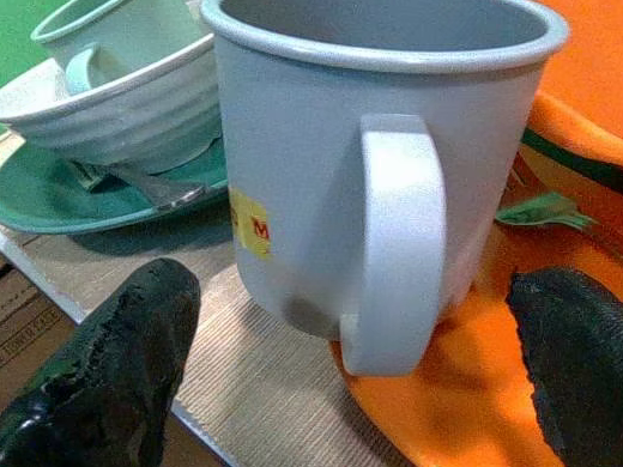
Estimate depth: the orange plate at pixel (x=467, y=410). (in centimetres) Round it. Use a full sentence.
The orange plate at pixel (x=467, y=410) has a depth from the camera of 12 centimetres.
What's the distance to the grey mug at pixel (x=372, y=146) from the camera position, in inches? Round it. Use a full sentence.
Along the camera's viewing axis, the grey mug at pixel (x=372, y=146) is 4 inches out.
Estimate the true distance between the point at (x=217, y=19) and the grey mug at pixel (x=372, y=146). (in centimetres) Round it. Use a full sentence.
The estimated distance from the grey mug at pixel (x=372, y=146) to the point at (x=217, y=19) is 5 centimetres.
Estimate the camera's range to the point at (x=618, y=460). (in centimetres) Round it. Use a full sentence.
The camera sees the point at (x=618, y=460) at a depth of 6 centimetres.
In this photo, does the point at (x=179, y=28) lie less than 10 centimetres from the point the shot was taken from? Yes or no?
no
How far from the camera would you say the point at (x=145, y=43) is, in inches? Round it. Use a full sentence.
The estimated depth of the point at (x=145, y=43) from the camera is 9 inches.
